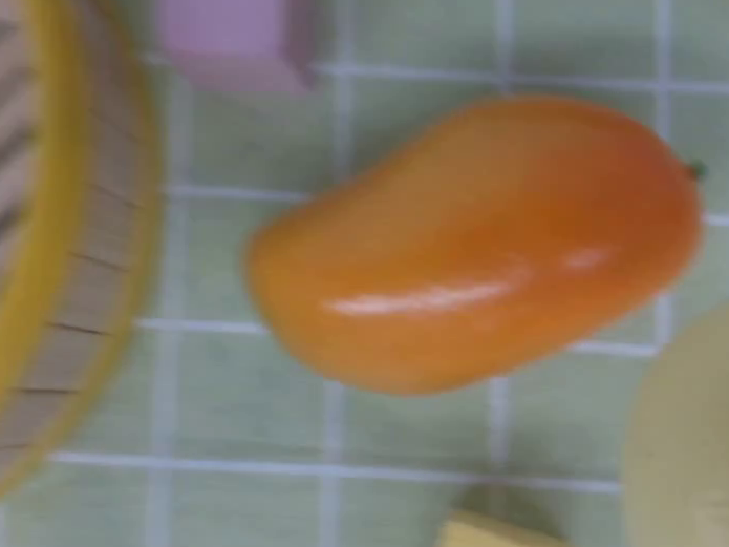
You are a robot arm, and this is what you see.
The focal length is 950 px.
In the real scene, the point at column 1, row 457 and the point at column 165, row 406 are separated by two inches, point to point.
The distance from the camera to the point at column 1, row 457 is eleven inches.
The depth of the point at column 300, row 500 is eleven inches.
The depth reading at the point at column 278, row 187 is eleven inches.
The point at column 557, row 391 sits eleven inches from the camera.
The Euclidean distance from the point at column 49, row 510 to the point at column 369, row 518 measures four inches.
